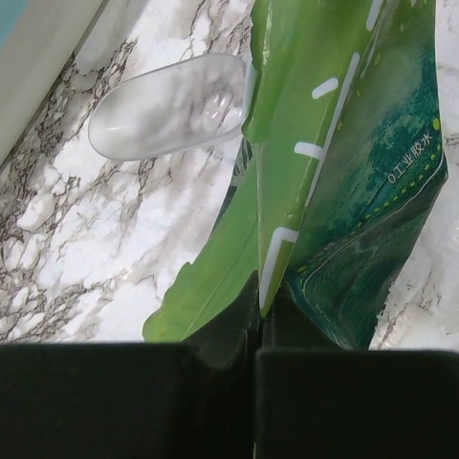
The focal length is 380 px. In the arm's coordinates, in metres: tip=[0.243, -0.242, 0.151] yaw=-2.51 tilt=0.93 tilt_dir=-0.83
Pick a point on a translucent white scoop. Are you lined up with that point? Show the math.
Translucent white scoop: at (183, 105)
Spot straight below the gripper: (301, 267)
Error right in the picture ≈ -0.093 m
Error up in the picture ≈ 0.129 m
Picture right, in the arm's axes = (cos(yaw), sin(yaw)) = (cos(-2.51), sin(-2.51)) = (-0.807, -0.590)
Picture up, in the arm's axes = (-sin(yaw), cos(yaw)) = (0.590, -0.807)
Move = error right × picture right + error up × picture up = -0.093 × (-0.807, -0.590) + 0.129 × (0.590, -0.807) = (0.151, -0.049) m
Goal = tip + move = (0.243, -0.242) + (0.151, -0.049) = (0.394, -0.291) m
Distance to move = √(0.151² + (-0.049)²) = 0.159 m
Lined up (within 0.02 m)? 0.159 ≥ 0.02, so no
